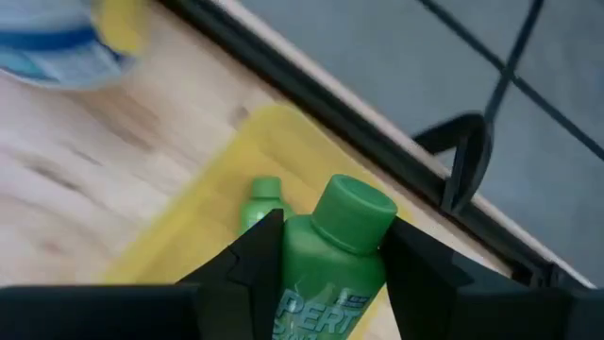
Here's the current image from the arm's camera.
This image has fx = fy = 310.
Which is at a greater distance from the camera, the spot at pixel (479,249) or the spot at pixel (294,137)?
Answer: The spot at pixel (479,249)
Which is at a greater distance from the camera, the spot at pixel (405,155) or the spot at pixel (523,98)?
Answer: The spot at pixel (523,98)
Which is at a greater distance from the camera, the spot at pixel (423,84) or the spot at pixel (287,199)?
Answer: The spot at pixel (423,84)
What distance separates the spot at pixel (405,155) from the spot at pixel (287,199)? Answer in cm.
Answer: 10.8cm
